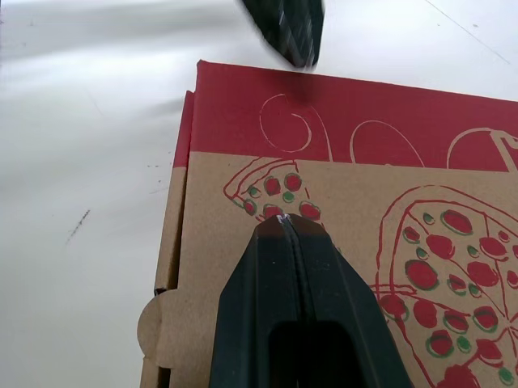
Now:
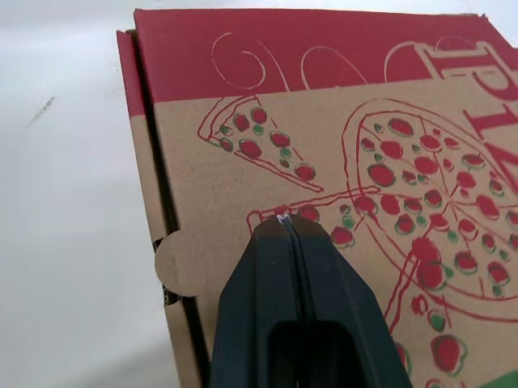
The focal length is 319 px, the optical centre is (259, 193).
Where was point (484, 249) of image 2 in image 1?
out of view
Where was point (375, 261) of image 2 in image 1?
out of view
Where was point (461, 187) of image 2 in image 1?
out of view
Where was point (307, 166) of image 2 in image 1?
hidden
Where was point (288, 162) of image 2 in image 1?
hidden
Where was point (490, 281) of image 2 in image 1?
out of view
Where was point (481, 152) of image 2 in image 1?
out of view
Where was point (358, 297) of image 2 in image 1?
on the gripper
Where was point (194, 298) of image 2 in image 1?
on the gripper
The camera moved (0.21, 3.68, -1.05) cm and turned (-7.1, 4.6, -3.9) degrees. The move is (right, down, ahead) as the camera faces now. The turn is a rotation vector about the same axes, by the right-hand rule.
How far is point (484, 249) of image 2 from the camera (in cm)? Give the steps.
Same point in image 1: out of view, so can't triangulate
Depth by eye ≈ 11.7 cm
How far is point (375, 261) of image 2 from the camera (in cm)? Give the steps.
Same point in image 1: out of view, so can't triangulate
Depth by eye ≈ 10.8 cm
